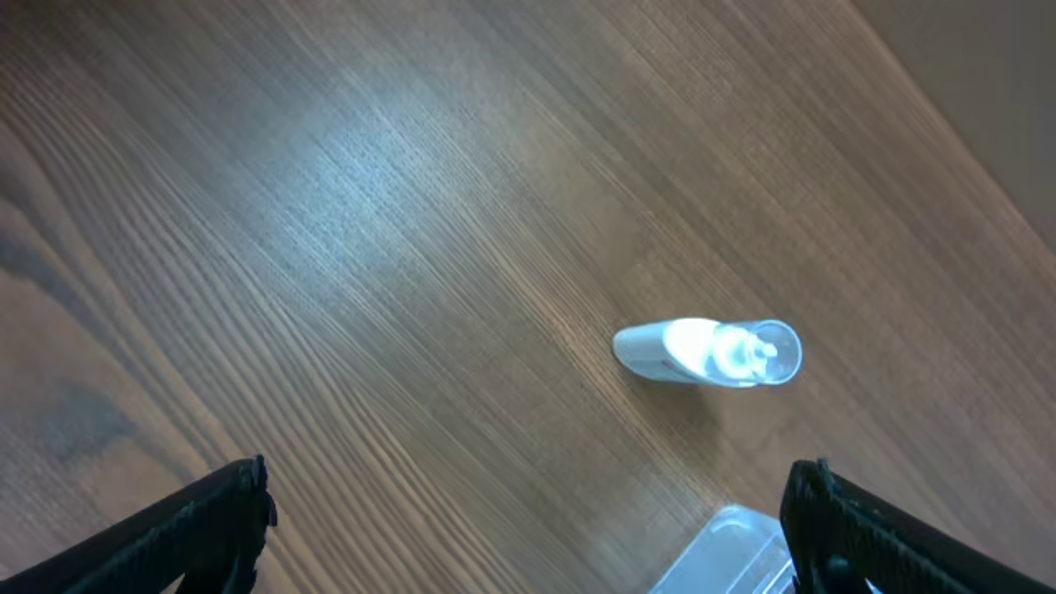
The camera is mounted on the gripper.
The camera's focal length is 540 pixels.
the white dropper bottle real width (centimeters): 3.3
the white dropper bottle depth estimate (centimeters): 28.2
